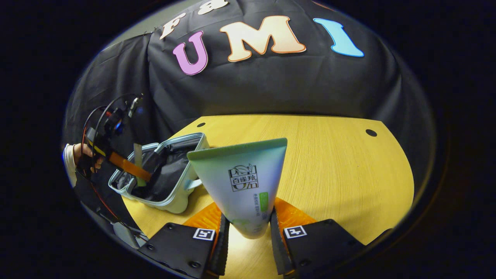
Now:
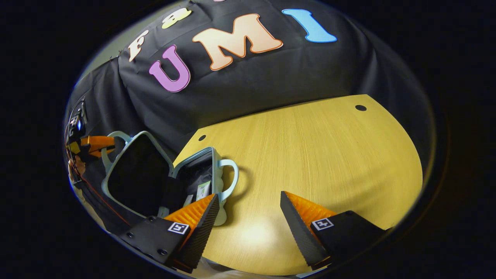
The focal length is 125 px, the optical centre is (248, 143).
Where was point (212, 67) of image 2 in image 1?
[230, 58]
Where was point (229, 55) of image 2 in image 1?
[249, 50]
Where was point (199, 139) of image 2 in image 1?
[197, 125]
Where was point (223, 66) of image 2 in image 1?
[240, 58]
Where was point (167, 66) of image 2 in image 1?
[190, 50]
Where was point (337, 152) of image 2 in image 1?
[332, 171]
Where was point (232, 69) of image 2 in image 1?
[248, 63]
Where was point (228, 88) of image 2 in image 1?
[240, 82]
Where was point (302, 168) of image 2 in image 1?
[285, 178]
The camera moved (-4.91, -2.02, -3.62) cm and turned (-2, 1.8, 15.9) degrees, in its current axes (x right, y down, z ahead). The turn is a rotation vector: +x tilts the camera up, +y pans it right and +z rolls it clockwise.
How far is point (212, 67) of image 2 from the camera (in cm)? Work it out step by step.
In image 1: (230, 58)
Lens distortion: too large to triangulate
Depth ≈ 49.3 cm
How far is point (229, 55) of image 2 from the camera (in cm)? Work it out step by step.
In image 1: (249, 50)
Lens distortion: too large to triangulate
Depth ≈ 44.5 cm
